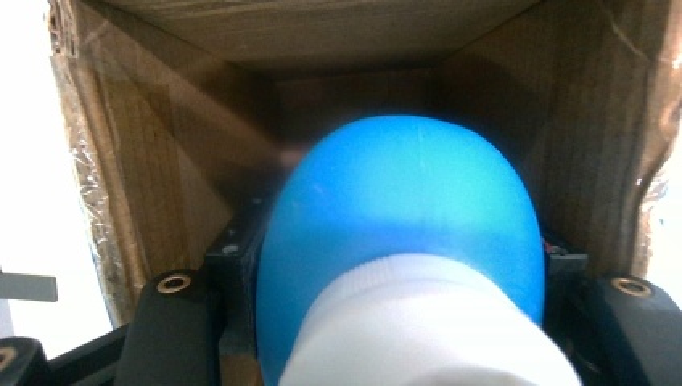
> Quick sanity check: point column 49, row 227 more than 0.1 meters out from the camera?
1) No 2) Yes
2) Yes
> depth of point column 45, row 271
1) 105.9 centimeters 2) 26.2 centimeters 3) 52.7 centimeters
2) 26.2 centimeters
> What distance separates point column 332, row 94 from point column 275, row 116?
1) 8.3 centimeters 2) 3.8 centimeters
2) 3.8 centimeters
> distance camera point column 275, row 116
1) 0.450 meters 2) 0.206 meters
2) 0.206 meters
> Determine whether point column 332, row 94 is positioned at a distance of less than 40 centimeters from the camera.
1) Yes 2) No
1) Yes
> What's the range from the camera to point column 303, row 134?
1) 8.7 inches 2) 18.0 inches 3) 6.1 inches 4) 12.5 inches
1) 8.7 inches
